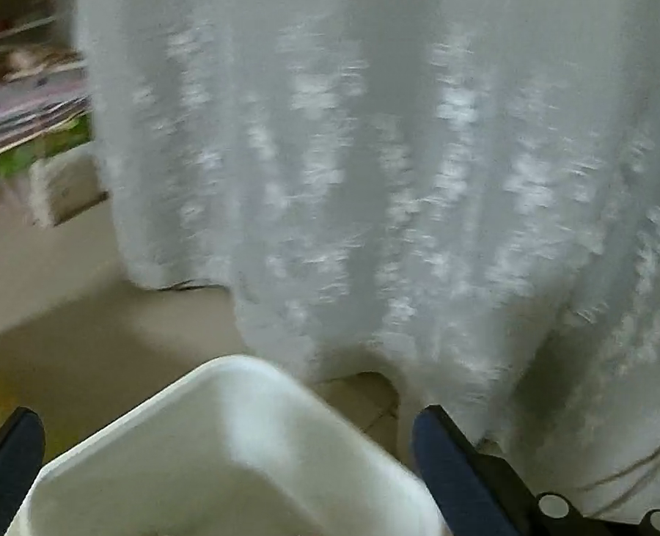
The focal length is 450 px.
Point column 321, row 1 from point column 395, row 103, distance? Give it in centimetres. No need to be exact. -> 11 centimeters
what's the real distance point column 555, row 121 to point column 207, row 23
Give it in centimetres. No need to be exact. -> 42 centimeters
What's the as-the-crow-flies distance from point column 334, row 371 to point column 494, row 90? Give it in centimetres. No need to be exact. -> 41 centimeters
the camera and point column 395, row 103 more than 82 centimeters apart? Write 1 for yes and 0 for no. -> 0
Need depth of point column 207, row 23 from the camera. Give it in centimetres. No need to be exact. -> 48 centimeters
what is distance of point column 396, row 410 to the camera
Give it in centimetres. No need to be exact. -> 61 centimeters
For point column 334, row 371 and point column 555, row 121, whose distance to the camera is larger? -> point column 334, row 371
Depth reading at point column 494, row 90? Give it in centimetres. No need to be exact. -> 34 centimeters
